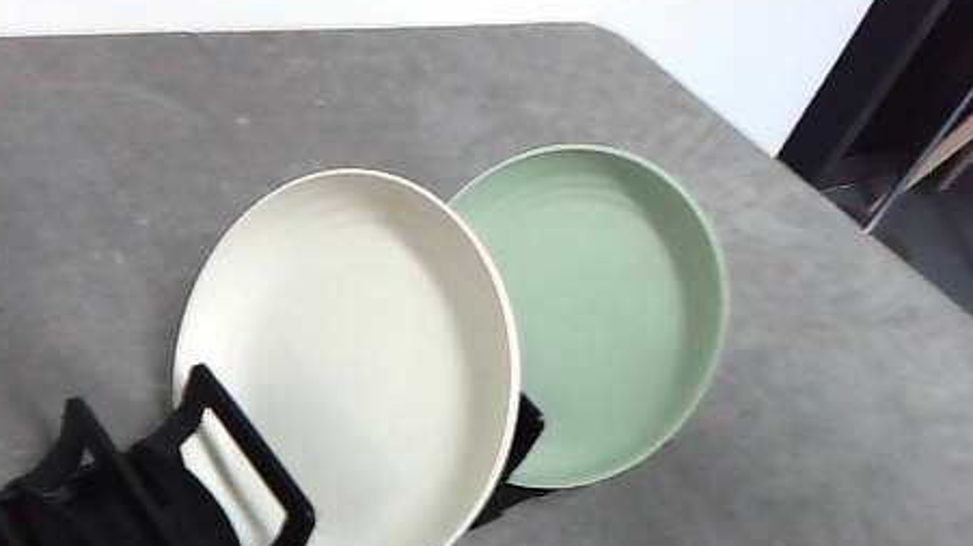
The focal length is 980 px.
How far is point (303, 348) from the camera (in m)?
0.498
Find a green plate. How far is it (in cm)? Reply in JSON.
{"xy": [607, 255], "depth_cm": 57.0}
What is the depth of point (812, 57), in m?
1.509
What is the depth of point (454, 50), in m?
1.000
